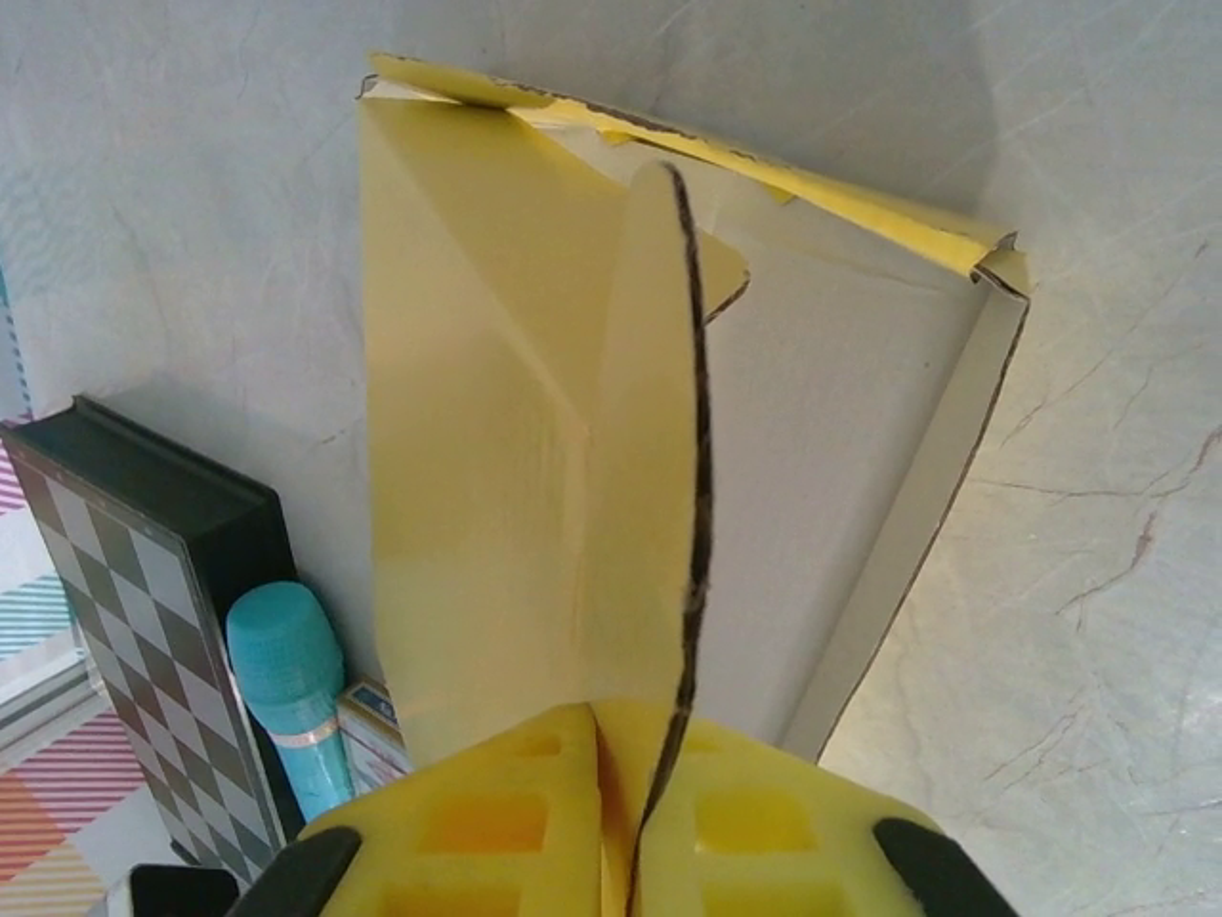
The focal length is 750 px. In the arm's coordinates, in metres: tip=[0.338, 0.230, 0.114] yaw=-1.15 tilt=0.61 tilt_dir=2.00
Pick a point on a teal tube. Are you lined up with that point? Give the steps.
Teal tube: at (293, 690)
Spot straight below the gripper: (873, 448)
Gap right in the picture ≈ -0.215 m
Gap up in the picture ≈ -0.158 m
Picture right, in the arm's axes = (cos(yaw), sin(yaw)) = (cos(-1.15), sin(-1.15)) = (0.408, -0.913)
Picture up, in the arm's axes = (-sin(yaw), cos(yaw)) = (0.913, 0.408)
Move = gap right × picture right + gap up × picture up = -0.215 × (0.408, -0.913) + (-0.158) × (0.913, 0.408) = (-0.232, 0.132) m
Goal = tip + move = (0.338, 0.230) + (-0.232, 0.132) = (0.106, 0.362) m
Distance to move = √((-0.232)² + 0.132²) = 0.267 m
Lined up (within 0.02 m)? 0.267 ≥ 0.02, so no
